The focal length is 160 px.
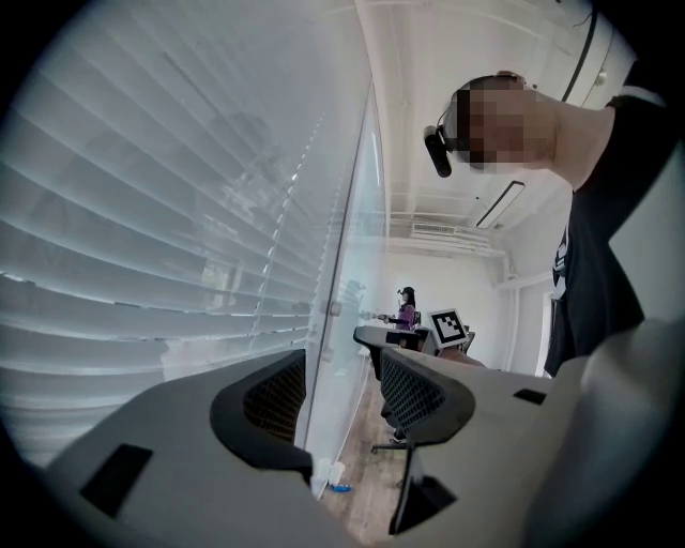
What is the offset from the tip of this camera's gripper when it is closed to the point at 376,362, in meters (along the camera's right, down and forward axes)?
(0.057, 0.115, 0.169)

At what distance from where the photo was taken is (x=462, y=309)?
2955 mm

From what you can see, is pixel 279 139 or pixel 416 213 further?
pixel 416 213

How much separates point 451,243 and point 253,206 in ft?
11.798

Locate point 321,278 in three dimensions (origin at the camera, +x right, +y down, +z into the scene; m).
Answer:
(-0.037, 0.011, 0.292)

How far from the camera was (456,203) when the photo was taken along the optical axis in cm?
251.9

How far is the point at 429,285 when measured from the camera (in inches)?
130.42

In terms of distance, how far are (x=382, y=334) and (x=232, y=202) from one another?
10.68 inches

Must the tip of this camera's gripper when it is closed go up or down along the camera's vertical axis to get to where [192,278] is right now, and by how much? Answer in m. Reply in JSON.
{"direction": "up", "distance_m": 0.049}

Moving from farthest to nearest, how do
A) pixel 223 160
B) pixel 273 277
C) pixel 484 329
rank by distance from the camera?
pixel 484 329
pixel 273 277
pixel 223 160

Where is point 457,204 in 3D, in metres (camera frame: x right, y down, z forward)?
(2.169, -1.275, 2.538)

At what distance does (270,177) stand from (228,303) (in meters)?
0.133

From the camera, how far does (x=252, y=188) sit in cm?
13.2

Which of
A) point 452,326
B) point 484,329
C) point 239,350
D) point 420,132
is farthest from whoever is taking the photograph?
point 484,329

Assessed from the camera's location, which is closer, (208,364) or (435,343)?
(208,364)

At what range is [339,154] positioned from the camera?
30.4 centimetres

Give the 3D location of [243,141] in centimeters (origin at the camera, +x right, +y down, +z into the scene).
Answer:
(-8.7, -11.7, 10.8)

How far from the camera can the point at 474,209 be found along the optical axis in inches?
96.99

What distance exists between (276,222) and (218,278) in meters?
0.089

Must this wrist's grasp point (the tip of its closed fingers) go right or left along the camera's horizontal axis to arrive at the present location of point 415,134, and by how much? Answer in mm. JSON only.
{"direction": "right", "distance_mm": 908}

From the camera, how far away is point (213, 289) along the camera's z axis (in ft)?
0.363

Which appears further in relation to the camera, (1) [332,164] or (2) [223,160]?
(1) [332,164]

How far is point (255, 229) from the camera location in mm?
146

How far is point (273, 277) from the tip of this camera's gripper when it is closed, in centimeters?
12.1

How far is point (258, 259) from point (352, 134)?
0.429m

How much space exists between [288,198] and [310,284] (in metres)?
0.136

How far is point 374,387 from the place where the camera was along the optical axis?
2.115m
